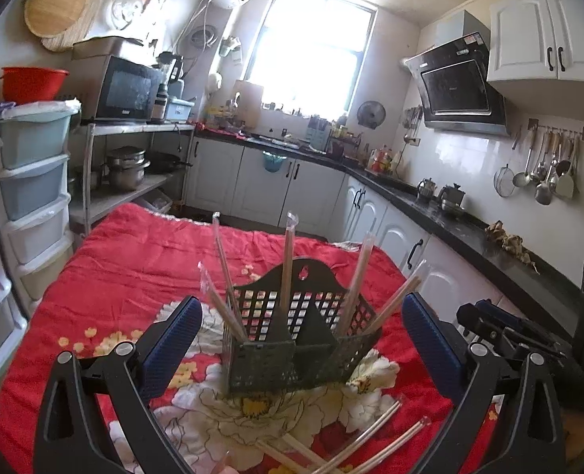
### Please report the distance between the lens and point (213, 195).
The camera is 1.92 meters from point (213, 195).

### how far is point (269, 394) from the red floral cloth at (131, 256) in real life
My estimate is 0.36 meters.

### Which is further off, point (270, 102) or point (112, 260)?
The farther one is point (270, 102).

### How far away does the red floral cloth at (131, 256) sit from the point where this was shot?
About 0.41 meters from the camera.

### Need depth of point (390, 49) from the camera.
It's 1.91 meters away.

